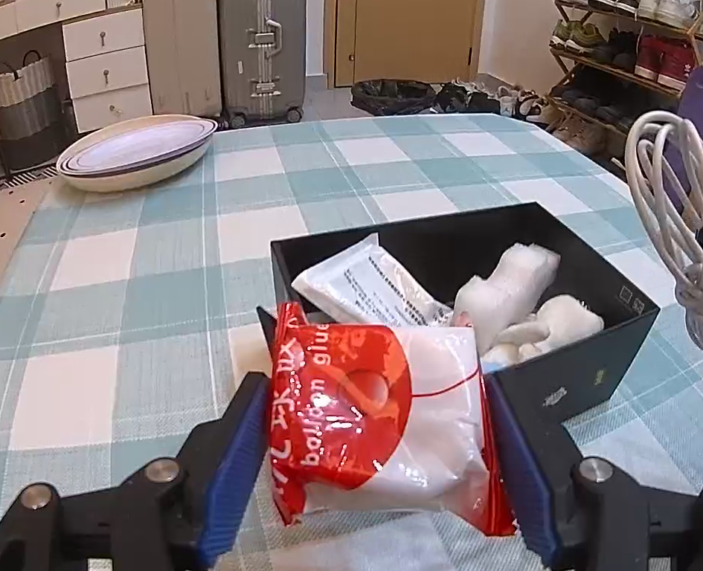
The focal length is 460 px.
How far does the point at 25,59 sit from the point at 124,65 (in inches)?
25.14

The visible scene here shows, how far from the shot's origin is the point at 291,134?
0.560 metres

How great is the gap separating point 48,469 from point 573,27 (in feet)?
6.374

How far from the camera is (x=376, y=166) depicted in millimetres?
489

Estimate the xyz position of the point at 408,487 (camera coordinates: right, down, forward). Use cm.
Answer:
(1.2, 4.4, 9.3)

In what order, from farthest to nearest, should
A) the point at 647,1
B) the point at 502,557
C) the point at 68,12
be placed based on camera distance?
the point at 68,12, the point at 647,1, the point at 502,557

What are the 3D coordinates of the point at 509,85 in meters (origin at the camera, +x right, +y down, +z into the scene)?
(0.846, -1.085, 2.201)

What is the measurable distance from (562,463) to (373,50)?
2.505 metres

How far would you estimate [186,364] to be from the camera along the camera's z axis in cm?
26.3

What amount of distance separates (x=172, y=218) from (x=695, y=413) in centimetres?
44.4

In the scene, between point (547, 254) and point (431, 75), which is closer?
point (547, 254)

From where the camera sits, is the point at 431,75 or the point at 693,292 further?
the point at 431,75

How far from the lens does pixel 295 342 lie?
11.1 centimetres

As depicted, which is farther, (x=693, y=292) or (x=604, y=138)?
(x=604, y=138)

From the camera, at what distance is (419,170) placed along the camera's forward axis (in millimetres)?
485

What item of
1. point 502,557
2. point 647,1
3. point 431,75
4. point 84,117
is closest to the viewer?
point 502,557

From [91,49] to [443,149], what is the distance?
1615 millimetres

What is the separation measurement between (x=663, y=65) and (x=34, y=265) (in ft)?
5.349

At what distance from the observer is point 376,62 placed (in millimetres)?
2270

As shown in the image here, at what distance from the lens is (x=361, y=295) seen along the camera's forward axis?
21.9 cm

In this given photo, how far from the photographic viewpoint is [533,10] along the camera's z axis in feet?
6.159

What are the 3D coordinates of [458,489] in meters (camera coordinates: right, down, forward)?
(0.024, 0.047, 0.095)

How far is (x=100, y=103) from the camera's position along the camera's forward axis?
1.555m
